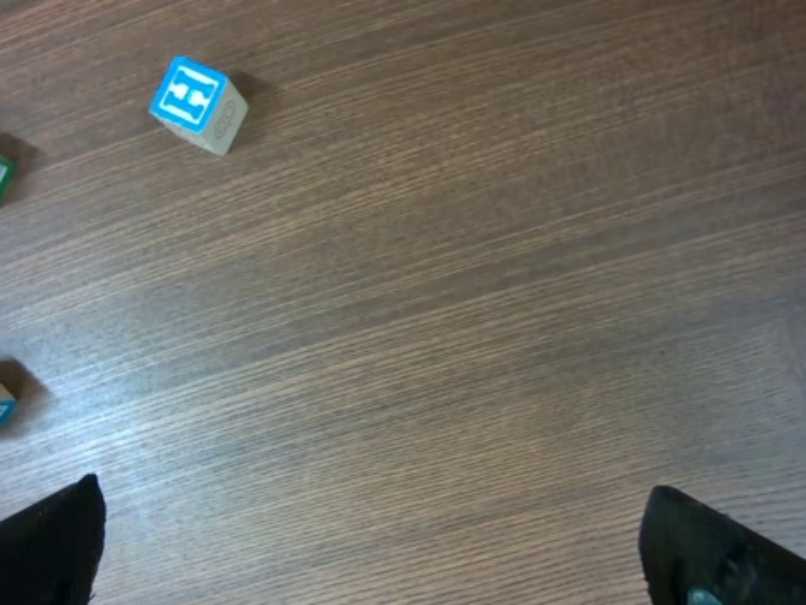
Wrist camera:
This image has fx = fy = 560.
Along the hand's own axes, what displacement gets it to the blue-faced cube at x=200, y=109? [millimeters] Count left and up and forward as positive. (82, 48, 202)
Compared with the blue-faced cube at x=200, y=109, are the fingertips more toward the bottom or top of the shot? bottom
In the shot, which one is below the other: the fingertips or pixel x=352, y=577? pixel x=352, y=577
